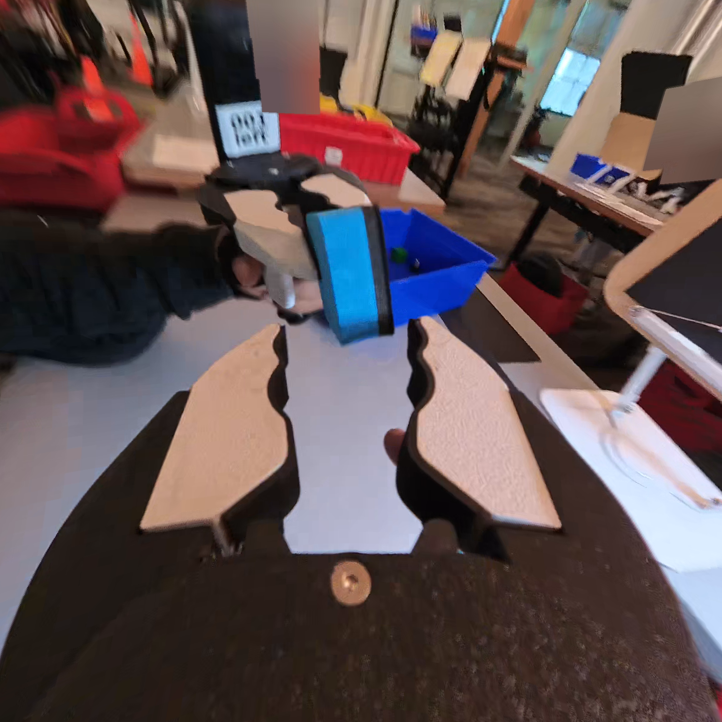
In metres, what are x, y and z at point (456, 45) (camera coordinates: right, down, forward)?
(0.690, -2.302, 2.357)

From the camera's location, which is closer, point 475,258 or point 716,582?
point 716,582

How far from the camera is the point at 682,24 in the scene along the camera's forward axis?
11.716 feet

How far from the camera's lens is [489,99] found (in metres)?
3.02

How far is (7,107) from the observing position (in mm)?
774

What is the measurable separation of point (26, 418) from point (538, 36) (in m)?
6.86

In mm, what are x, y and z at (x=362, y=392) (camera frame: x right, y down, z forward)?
(1, 38, 425)

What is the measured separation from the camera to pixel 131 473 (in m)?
0.07

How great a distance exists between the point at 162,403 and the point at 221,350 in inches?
3.71

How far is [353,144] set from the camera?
2.656 ft

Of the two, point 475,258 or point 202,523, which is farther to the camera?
point 475,258

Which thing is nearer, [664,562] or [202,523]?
[202,523]

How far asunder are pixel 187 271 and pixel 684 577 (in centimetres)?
55.8

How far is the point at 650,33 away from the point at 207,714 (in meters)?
5.93

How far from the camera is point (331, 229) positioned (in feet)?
0.38

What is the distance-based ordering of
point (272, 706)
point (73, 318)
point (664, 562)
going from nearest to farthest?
1. point (272, 706)
2. point (73, 318)
3. point (664, 562)

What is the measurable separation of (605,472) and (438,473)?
451 mm

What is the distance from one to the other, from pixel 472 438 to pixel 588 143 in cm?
584.3

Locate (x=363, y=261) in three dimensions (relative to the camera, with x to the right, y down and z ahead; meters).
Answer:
(0.001, -0.037, 0.121)

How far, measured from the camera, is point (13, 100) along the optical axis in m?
0.79

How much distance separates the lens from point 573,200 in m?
1.84

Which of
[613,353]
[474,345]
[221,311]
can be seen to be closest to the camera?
[221,311]

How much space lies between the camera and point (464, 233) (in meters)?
3.00
